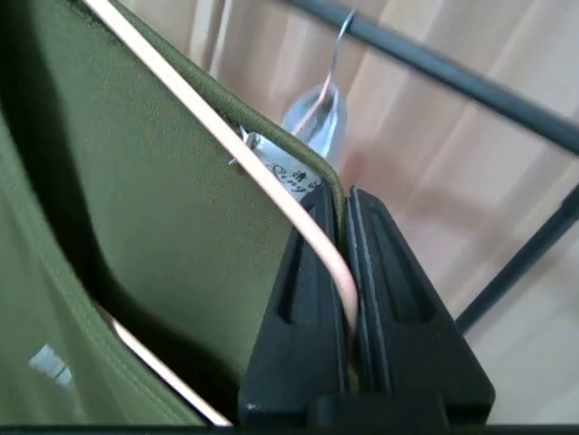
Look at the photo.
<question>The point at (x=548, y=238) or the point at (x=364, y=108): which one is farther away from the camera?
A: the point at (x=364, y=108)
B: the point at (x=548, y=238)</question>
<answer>A</answer>
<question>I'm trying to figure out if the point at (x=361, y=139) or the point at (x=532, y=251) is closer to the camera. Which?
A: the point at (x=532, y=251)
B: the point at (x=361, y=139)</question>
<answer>A</answer>
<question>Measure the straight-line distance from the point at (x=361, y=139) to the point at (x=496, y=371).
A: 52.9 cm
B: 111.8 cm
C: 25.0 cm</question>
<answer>A</answer>
